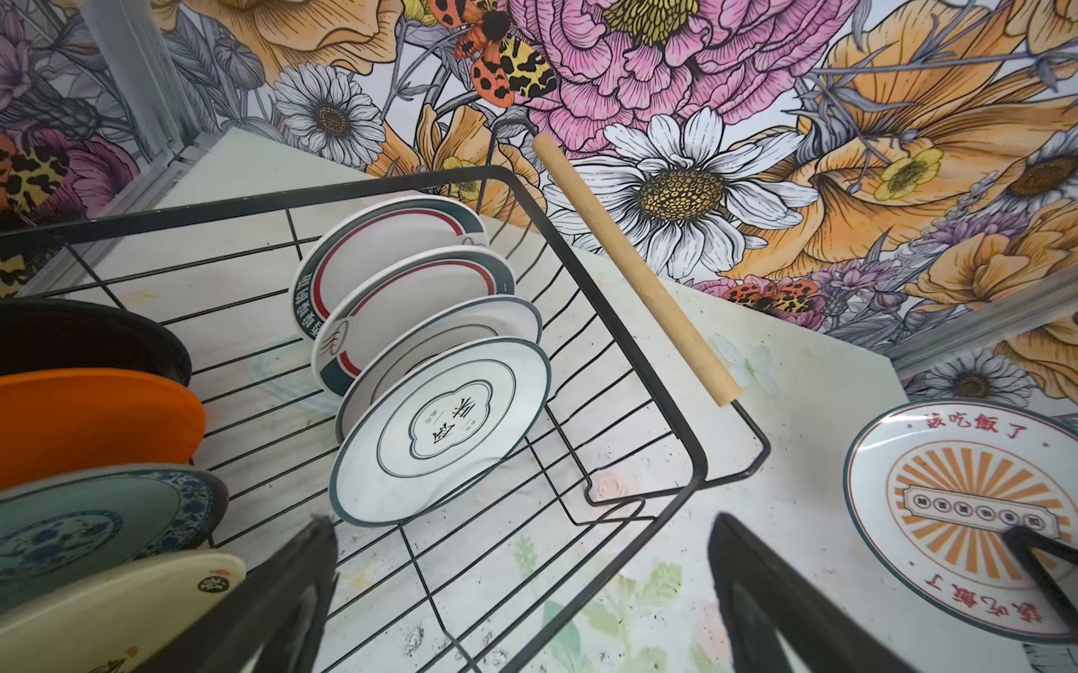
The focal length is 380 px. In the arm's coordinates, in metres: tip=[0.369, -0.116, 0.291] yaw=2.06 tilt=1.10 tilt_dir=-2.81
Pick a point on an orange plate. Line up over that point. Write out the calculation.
Orange plate: at (84, 419)
Where the gripper would land: (419, 589)
Error right in the picture: about -0.221 m
Error up in the picture: about 0.078 m
Picture right, in the arm's axes = (cos(yaw), sin(yaw)) = (cos(2.06), sin(2.06)) = (-0.470, 0.883)
Picture up, in the arm's axes = (-sin(yaw), cos(yaw)) = (-0.883, -0.470)
Move = error right * picture right + error up * picture up = -0.221 * (-0.470, 0.883) + 0.078 * (-0.883, -0.470) = (0.035, -0.232) m
Target = tip + move = (0.369, -0.116) + (0.035, -0.232) = (0.404, -0.348) m
Distance to move = sqrt(0.035^2 + (-0.232)^2) = 0.235 m
Already lined up (within 0.02 m)? 0.235 >= 0.02, so no
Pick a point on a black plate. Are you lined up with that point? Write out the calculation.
Black plate: at (121, 335)
Where the gripper would land: (419, 589)
Error right in the picture: about -0.217 m
Error up in the picture: about 0.125 m
Picture right, in the arm's axes = (cos(yaw), sin(yaw)) = (cos(2.06), sin(2.06)) = (-0.470, 0.883)
Picture up, in the arm's axes = (-sin(yaw), cos(yaw)) = (-0.883, -0.470)
Move = error right * picture right + error up * picture up = -0.217 * (-0.470, 0.883) + 0.125 * (-0.883, -0.470) = (-0.008, -0.250) m
Target = tip + move = (0.369, -0.116) + (-0.008, -0.250) = (0.361, -0.366) m
Distance to move = sqrt((-0.008)^2 + (-0.250)^2) = 0.250 m
Lined up (within 0.02 m)? 0.250 >= 0.02, so no
